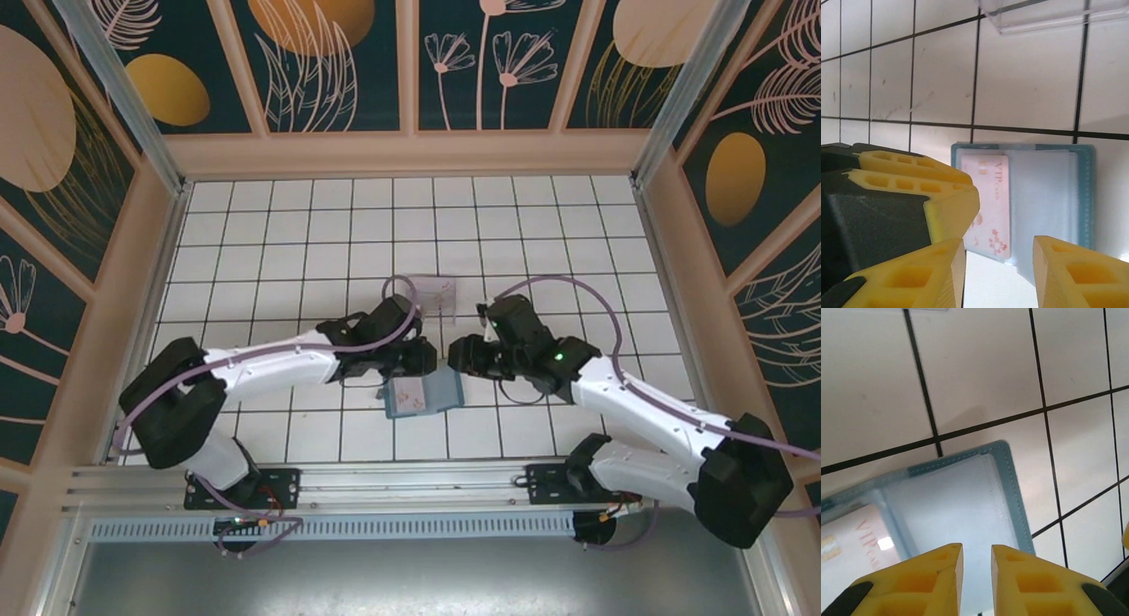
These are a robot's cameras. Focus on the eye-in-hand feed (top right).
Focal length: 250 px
- Please tell me whether pixel <873, 200> or the pale credit card located at <990, 206> is farther from the camera.
A: pixel <873, 200>
B: the pale credit card located at <990, 206>
- B
- In this picture, how far from the camera is pixel <836, 121>?
A: 45.2 cm
B: 96.6 cm
C: 21.2 cm
- A
- Report the depth value at pixel <929, 227>.
A: 11.0 cm
B: 20.9 cm
C: 5.7 cm
- A
- Kindly provide the distance between the pale credit card located at <990, 206> and pixel <836, 121>.
A: 19.3 cm
B: 10.4 cm
C: 35.6 cm
- C
- Need to know the nearer one: pixel <915, 224> or pixel <1068, 150>.
A: pixel <1068, 150>
B: pixel <915, 224>
- B
